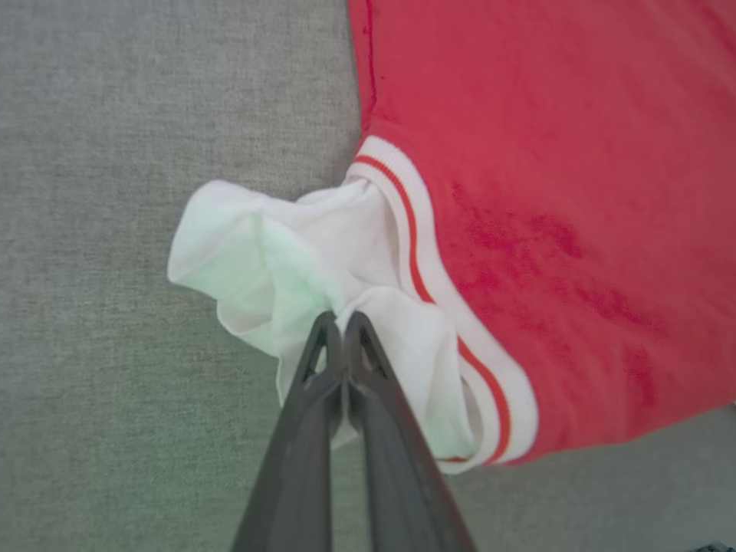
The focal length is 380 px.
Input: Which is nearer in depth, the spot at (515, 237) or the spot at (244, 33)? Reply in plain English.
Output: In this photo, of the spot at (515, 237) and the spot at (244, 33), the one closer to the camera is the spot at (244, 33).
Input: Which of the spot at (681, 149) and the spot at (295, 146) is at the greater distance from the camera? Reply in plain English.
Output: Given the spot at (681, 149) and the spot at (295, 146), the farther one from the lens is the spot at (681, 149).
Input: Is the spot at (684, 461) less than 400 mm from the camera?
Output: yes
